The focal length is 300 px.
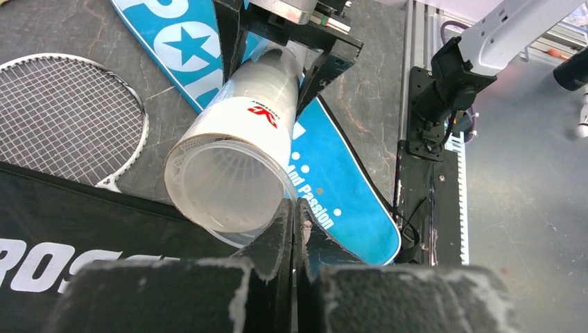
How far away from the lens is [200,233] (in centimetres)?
36.4

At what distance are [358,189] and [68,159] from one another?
0.389 meters

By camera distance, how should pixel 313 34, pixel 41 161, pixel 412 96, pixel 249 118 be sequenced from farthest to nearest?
pixel 412 96
pixel 41 161
pixel 313 34
pixel 249 118

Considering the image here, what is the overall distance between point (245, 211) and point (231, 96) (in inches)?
2.86

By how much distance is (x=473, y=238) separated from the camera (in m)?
0.486

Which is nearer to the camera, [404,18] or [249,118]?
[249,118]

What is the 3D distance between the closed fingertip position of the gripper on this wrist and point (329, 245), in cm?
6.3

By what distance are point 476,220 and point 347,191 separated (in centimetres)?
24.6

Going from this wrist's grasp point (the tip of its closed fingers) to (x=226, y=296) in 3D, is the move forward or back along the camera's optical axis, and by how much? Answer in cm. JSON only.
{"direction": "back", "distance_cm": 11.8}

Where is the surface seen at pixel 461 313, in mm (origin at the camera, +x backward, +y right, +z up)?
(-30, 17, -15)

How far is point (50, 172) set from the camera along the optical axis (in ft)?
1.234

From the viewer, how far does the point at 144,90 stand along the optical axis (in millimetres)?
456

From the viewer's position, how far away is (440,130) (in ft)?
1.790

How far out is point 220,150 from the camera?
164 mm

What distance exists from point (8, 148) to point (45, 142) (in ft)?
0.127

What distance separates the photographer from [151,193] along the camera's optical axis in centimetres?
40.3

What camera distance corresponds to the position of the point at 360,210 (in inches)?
16.57

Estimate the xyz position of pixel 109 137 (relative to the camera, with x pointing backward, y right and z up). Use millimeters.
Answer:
(-408, -259, 42)

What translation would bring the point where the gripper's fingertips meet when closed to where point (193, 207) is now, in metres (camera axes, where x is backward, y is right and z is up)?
(-0.020, -0.057, -0.004)

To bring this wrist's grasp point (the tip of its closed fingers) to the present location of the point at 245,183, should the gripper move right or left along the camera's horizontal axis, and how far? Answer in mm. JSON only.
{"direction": "left", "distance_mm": 29}

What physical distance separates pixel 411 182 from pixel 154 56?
459 millimetres

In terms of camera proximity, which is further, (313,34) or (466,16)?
(466,16)

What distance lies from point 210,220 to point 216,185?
2.0 centimetres

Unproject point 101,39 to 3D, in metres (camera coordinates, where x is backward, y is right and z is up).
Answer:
(-0.472, -0.314, 0.204)

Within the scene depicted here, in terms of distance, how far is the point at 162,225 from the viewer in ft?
1.173

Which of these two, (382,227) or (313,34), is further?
(382,227)

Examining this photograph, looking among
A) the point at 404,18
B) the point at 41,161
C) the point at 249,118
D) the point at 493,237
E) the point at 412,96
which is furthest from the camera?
the point at 404,18
